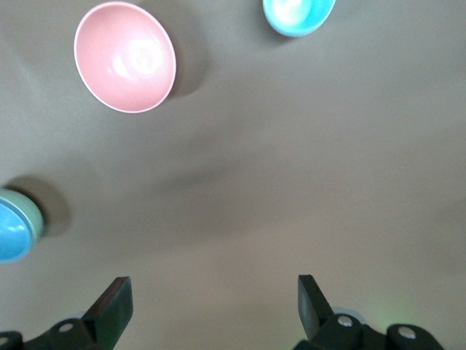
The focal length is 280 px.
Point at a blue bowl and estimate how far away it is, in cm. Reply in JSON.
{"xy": [292, 17], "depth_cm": 37.3}
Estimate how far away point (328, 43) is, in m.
0.39
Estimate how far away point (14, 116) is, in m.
0.47
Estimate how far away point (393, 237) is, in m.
0.51
